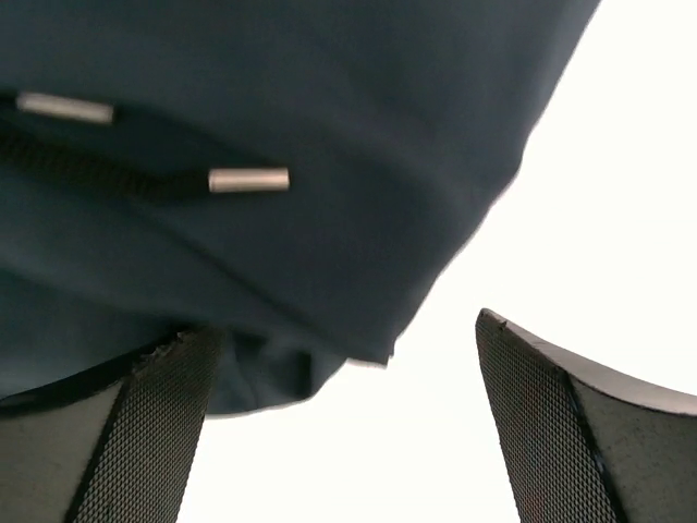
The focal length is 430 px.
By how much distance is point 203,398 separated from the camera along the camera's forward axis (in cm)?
12.6

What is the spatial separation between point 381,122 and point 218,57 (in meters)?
0.05

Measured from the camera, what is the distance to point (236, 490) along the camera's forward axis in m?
0.20

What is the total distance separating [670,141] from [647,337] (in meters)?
0.10

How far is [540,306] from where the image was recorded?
0.18 meters

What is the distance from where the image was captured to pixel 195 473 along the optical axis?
192 mm

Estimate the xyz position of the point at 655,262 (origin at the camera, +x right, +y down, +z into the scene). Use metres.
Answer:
(0.130, -0.001, 0.183)

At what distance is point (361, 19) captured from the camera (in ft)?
0.35

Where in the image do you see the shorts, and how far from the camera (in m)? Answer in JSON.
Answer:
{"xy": [273, 98], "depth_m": 0.108}

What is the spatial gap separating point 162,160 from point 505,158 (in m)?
0.11

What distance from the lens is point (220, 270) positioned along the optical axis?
11.6 cm

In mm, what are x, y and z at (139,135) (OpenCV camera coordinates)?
(-57, -33, 106)

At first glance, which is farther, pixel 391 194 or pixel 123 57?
pixel 391 194

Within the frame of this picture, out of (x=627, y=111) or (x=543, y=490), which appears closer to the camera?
(x=543, y=490)

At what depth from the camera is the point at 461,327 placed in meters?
0.18

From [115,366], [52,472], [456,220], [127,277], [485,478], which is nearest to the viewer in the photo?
[52,472]

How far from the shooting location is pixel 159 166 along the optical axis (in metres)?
0.11

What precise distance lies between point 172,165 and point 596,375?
0.11m
